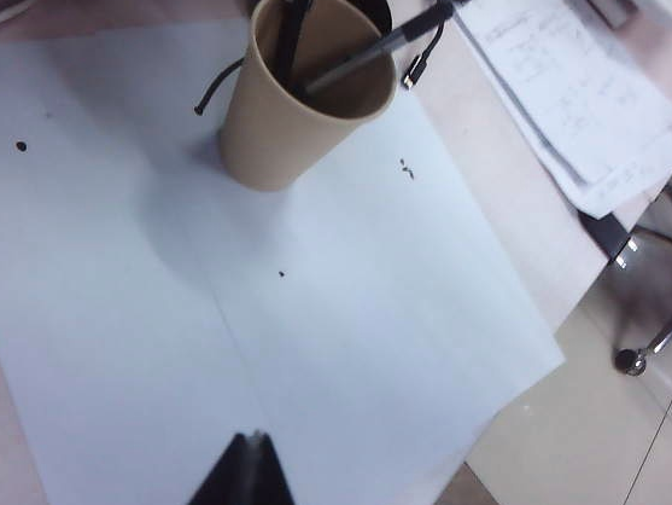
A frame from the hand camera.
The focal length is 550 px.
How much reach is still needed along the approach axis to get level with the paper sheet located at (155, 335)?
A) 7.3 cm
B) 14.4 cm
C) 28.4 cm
B) 14.4 cm
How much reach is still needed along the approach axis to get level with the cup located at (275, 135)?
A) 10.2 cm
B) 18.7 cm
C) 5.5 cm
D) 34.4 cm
B) 18.7 cm
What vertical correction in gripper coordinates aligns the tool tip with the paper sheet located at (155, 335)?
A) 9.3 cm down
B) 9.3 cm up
A) 9.3 cm down
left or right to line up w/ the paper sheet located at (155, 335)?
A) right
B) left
B) left
